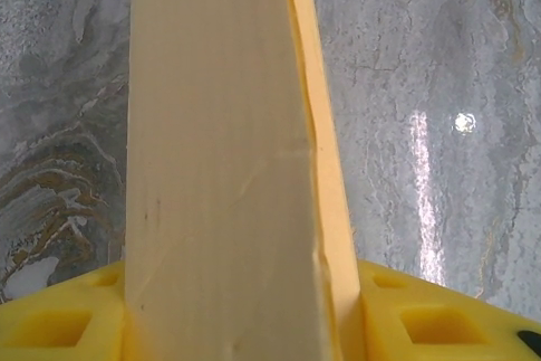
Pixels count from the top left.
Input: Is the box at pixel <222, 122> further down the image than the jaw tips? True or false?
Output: False.
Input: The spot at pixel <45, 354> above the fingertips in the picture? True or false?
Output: False.
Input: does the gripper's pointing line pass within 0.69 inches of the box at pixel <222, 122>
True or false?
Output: False.
